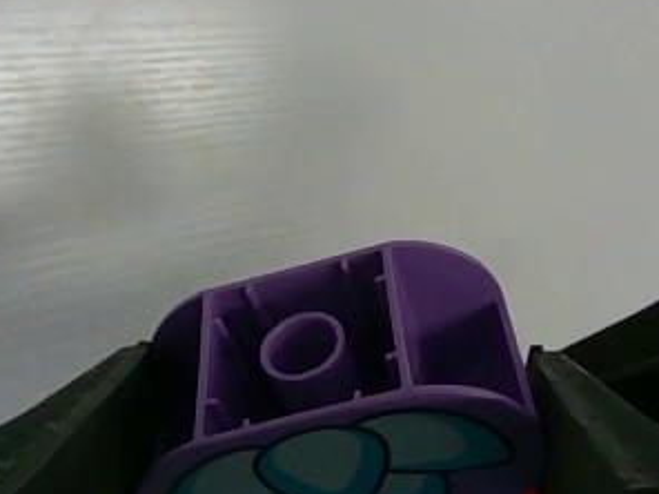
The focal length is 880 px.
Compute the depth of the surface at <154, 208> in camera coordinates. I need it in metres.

0.294 m

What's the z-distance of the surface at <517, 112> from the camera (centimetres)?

38.5 cm

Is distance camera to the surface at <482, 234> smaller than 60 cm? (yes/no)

yes

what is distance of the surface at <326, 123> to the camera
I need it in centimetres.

32.9 cm

